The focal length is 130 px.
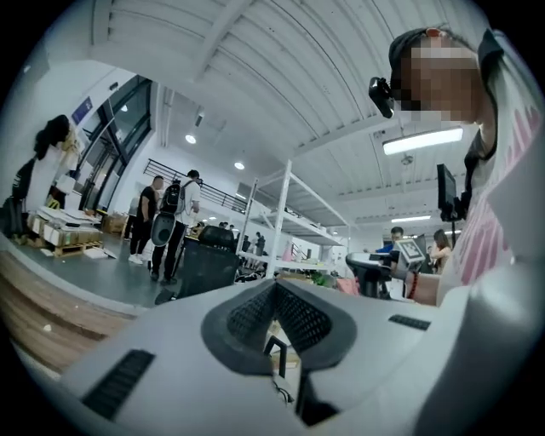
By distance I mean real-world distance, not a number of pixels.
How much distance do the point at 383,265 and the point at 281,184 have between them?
1351 mm

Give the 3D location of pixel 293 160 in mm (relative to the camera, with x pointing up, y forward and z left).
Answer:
(1019, 2185, -358)

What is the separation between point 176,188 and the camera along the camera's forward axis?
5.148 feet

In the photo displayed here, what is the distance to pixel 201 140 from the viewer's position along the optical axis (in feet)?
15.93

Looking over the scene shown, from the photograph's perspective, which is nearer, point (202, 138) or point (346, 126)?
point (346, 126)

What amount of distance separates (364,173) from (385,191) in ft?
2.69

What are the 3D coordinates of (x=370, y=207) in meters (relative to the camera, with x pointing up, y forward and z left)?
(0.298, 3.493, -3.102)

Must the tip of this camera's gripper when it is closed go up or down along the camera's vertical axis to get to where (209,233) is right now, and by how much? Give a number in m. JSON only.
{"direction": "down", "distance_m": 0.107}

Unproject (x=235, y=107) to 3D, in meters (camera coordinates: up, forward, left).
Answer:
(1.431, 1.334, 0.499)

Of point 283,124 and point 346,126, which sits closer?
point 346,126

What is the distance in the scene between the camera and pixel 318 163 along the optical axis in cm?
238.4

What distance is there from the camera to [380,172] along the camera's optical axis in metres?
2.09

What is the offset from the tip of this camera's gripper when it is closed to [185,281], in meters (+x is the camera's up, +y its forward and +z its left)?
(-0.492, 0.768, 0.749)

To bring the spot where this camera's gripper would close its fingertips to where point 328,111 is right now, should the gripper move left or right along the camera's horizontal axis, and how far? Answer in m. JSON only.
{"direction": "right", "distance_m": 0.719}

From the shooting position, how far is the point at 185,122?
3.86m

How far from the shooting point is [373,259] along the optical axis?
0.24 metres

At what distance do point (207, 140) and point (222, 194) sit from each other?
9.623 feet

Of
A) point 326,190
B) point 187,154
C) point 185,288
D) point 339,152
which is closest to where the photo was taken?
point 185,288

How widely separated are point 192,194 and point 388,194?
395.2 cm

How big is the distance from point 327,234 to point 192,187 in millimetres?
2068

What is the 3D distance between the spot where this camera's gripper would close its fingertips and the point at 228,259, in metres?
1.17

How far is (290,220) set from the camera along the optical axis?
115.3cm

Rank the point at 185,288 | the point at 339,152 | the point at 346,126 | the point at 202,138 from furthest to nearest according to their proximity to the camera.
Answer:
the point at 202,138
the point at 339,152
the point at 346,126
the point at 185,288

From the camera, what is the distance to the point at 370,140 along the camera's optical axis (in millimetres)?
1550

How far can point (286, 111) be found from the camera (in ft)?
4.84

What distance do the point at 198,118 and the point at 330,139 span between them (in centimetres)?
468.3

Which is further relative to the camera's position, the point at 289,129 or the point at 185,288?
the point at 289,129
